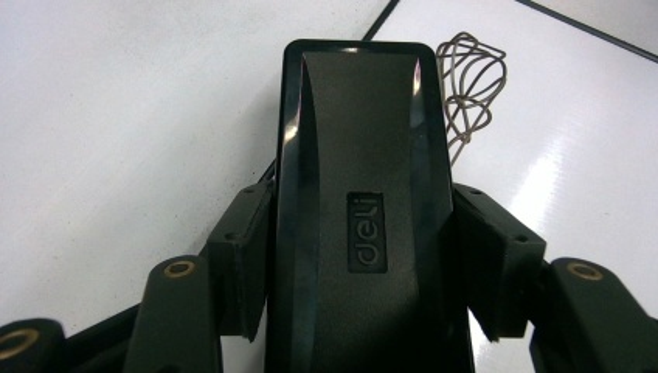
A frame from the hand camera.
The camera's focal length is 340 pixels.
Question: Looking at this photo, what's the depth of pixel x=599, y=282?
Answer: 6.0 cm

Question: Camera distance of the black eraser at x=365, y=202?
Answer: 8.3 cm

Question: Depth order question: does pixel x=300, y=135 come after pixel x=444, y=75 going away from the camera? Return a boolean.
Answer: false

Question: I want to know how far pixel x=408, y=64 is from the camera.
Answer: 9.7 cm

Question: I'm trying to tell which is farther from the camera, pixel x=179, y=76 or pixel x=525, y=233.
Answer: pixel x=179, y=76

